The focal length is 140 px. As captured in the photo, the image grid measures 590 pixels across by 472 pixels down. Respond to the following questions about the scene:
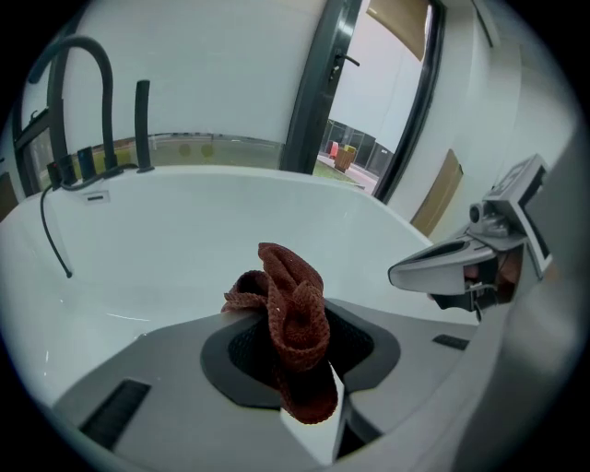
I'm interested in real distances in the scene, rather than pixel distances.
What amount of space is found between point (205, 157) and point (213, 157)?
0.044 m

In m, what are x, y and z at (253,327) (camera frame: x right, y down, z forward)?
(-0.024, 0.053, 0.070)

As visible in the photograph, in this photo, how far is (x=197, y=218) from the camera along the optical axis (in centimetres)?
26.2

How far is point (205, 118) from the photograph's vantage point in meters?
0.458

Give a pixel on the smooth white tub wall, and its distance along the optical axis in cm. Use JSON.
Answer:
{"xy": [183, 241], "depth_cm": 27.1}

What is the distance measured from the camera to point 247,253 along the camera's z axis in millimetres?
342

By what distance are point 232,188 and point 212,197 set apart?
0.152 ft

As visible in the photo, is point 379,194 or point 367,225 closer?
point 367,225

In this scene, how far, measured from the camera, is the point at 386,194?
1.033 meters

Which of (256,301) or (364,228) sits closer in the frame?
(256,301)

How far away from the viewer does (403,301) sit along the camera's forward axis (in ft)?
0.772

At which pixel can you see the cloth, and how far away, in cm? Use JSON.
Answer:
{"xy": [292, 319], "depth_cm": 8.9}

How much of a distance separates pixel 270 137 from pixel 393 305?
2.688ft

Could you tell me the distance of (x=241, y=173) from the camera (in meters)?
0.259

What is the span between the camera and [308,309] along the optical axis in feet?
0.282

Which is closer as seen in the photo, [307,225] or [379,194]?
[307,225]

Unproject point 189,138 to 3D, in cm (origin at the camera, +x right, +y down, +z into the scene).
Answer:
(-50.9, -46.5, 48.9)

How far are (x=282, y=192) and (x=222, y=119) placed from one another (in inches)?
22.48

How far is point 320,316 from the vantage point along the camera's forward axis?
8.0cm
